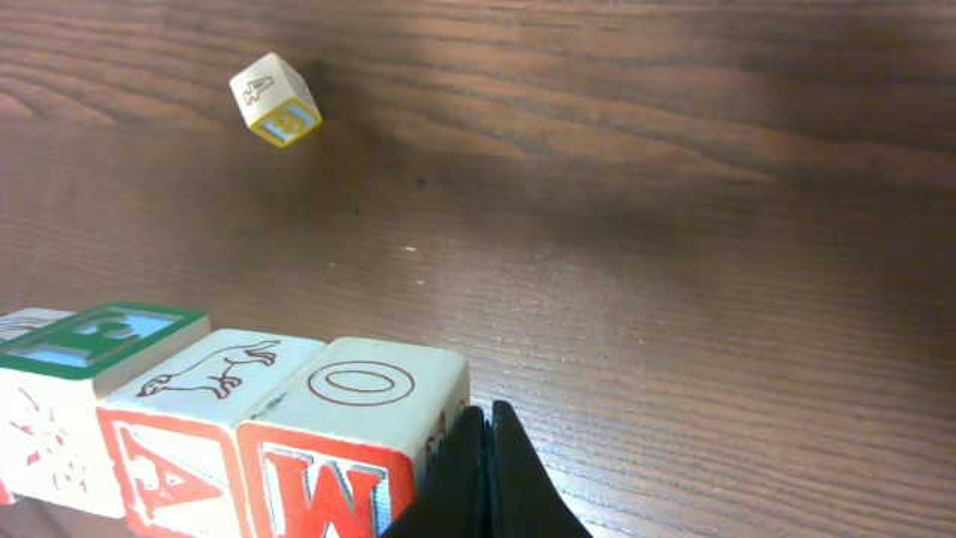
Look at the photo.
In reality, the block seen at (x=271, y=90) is 35 mm wide.
